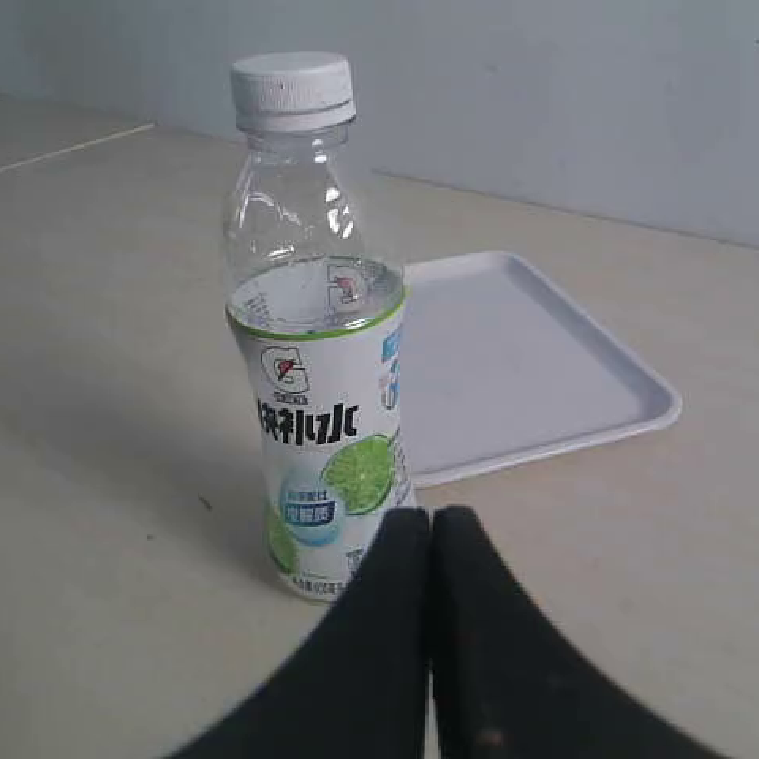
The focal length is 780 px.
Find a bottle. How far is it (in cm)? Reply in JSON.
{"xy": [317, 381], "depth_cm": 27.4}
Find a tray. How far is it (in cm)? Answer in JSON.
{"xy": [530, 364], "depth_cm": 48.4}
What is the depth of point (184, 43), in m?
0.836
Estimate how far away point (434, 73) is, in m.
0.687
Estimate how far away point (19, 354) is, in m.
0.509
